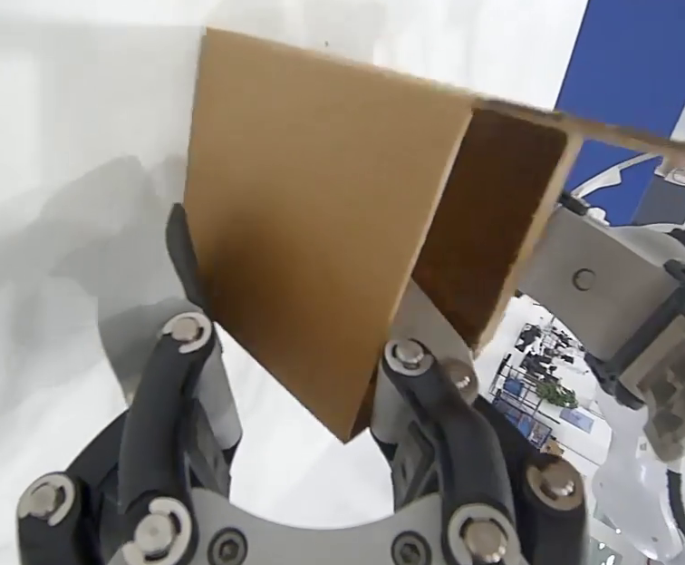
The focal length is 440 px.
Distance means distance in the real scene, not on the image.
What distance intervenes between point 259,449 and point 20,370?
15.9 cm

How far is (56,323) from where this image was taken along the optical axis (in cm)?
11.3

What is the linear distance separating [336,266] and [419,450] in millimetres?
41

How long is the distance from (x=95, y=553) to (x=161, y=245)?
84mm

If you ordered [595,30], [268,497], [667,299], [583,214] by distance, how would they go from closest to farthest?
1. [667,299]
2. [583,214]
3. [268,497]
4. [595,30]

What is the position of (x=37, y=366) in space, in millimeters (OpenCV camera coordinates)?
(-84, 24, 114)

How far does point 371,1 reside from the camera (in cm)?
16.0

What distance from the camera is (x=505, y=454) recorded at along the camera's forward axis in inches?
3.18

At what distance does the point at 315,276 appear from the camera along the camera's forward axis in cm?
10.3

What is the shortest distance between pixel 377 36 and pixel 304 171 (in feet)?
0.363

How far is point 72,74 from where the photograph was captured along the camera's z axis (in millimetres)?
88

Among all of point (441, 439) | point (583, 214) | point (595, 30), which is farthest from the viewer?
point (595, 30)

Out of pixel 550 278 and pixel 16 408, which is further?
pixel 550 278

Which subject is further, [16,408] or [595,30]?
[595,30]

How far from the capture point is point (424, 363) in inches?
3.58

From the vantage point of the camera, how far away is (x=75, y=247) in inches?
4.24

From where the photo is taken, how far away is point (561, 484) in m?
0.076

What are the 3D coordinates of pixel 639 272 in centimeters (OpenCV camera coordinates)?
(10.5, -0.4, 15.7)

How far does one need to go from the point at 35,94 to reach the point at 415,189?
0.271 feet

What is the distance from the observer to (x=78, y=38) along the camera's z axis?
0.086 metres

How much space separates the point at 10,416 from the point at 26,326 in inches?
1.12

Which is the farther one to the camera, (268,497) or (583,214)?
(268,497)

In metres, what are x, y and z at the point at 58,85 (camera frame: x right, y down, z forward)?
(-0.062, -0.043, 0.087)
